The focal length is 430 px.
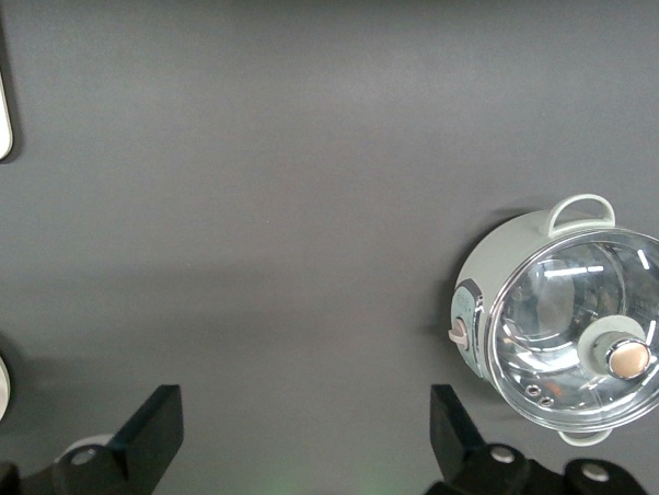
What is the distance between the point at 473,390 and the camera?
627 mm

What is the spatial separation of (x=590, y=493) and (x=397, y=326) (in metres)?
0.52

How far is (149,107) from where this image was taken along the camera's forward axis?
525 millimetres

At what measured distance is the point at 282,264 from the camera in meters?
0.58

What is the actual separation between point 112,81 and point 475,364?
1.854ft

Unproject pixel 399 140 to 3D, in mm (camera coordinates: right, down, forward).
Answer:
(88, -135, 539)

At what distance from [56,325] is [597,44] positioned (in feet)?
2.63

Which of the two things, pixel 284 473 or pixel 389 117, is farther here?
pixel 284 473

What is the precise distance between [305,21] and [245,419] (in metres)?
0.55

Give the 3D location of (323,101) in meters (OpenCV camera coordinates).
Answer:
(-0.008, -0.181, 0.526)

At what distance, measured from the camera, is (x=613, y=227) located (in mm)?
468

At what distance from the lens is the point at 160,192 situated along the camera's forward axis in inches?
21.64

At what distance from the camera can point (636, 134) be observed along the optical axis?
21.34 inches

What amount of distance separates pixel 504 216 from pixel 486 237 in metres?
0.04

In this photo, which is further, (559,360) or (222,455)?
(222,455)

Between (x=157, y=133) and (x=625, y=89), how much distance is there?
1.937 feet

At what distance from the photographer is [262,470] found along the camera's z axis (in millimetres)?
655

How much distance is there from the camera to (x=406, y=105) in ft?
1.74

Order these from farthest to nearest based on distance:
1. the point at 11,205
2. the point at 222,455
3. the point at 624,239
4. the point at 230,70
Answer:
the point at 222,455 > the point at 11,205 > the point at 230,70 > the point at 624,239

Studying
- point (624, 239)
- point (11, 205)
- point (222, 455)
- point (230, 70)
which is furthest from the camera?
point (222, 455)

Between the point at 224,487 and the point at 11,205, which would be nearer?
the point at 11,205

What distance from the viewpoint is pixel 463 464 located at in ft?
0.36

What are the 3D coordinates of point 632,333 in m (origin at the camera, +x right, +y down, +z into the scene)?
(0.307, 0.087, 0.427)
